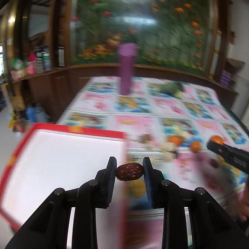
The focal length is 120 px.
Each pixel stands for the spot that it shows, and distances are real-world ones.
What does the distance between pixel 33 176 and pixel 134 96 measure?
0.470 meters

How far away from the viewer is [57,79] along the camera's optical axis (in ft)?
4.015

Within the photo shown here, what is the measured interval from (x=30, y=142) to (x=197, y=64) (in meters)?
1.743

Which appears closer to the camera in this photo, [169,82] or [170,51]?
[169,82]

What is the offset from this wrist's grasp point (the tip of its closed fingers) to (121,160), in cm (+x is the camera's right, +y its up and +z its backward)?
(-1.2, -3.6, -11.6)

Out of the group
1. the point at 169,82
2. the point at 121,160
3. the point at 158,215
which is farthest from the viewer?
the point at 169,82

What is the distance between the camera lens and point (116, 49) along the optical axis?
1.177 meters

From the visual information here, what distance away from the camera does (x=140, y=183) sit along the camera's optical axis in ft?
0.675

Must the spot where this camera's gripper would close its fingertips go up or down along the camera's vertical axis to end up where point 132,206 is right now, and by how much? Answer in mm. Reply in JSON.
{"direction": "down", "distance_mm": 102}

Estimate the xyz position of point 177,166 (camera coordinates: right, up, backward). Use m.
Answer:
(0.118, -0.095, -0.235)

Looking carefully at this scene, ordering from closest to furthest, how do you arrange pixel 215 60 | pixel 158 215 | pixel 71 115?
pixel 158 215
pixel 71 115
pixel 215 60

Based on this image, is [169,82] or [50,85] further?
[50,85]

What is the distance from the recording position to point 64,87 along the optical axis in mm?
1344

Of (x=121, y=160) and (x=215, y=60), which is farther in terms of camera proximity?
(x=215, y=60)

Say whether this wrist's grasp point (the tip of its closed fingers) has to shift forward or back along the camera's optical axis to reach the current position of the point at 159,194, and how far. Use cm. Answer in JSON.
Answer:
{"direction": "back", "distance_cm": 6.2}

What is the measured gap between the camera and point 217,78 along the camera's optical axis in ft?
3.984

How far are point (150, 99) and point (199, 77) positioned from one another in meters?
1.219

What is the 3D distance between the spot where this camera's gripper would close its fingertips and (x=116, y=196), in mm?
103

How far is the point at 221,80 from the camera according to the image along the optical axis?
1.121 meters

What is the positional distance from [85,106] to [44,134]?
183mm

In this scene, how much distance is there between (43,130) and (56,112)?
54.32 inches

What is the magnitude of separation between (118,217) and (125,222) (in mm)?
14

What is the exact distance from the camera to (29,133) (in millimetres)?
242

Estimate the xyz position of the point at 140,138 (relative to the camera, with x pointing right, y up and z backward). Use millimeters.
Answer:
(43, -35, -306)

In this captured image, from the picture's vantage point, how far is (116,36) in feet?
3.477

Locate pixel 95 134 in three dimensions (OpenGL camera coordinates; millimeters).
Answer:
(-70, -25, -281)

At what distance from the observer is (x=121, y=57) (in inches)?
16.18
